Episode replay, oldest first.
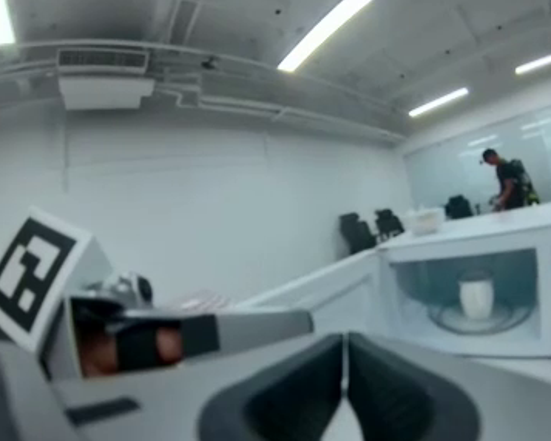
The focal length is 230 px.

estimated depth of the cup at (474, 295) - 0.33 metres
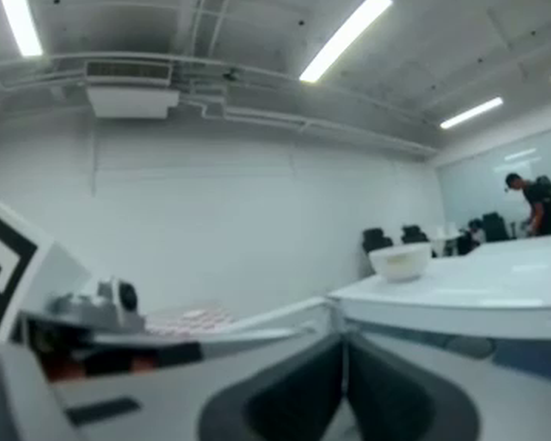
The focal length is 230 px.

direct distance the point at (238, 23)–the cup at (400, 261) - 3.24 metres
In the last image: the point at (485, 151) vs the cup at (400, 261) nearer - the cup at (400, 261)
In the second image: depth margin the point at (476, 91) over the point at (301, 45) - 0.48 metres
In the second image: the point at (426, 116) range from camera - 4.32 metres
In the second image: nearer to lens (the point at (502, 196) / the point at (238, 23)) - the point at (238, 23)
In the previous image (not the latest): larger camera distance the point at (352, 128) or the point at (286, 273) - the point at (352, 128)
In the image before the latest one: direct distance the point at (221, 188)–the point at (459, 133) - 4.88 metres
